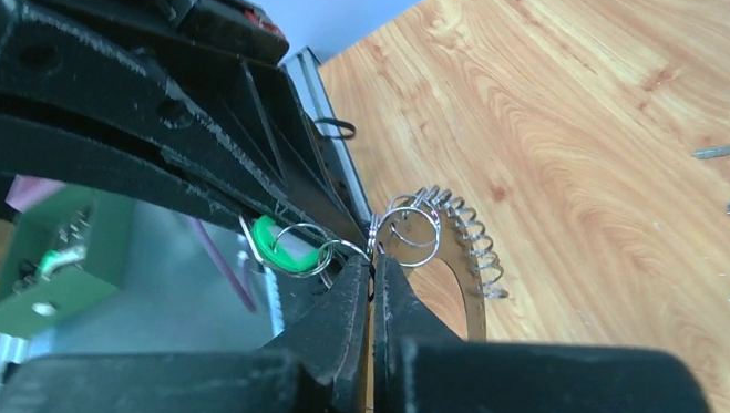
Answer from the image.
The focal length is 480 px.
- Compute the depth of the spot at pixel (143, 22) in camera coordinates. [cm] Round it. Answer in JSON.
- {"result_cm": 13}
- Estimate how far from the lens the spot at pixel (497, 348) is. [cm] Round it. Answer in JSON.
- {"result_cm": 3}
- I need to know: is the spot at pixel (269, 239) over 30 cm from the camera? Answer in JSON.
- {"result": false}
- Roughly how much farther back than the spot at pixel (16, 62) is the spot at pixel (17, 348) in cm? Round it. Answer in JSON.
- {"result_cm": 54}
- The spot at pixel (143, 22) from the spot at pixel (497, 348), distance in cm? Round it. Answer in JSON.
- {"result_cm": 13}
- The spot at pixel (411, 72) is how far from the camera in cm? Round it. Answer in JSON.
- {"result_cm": 57}
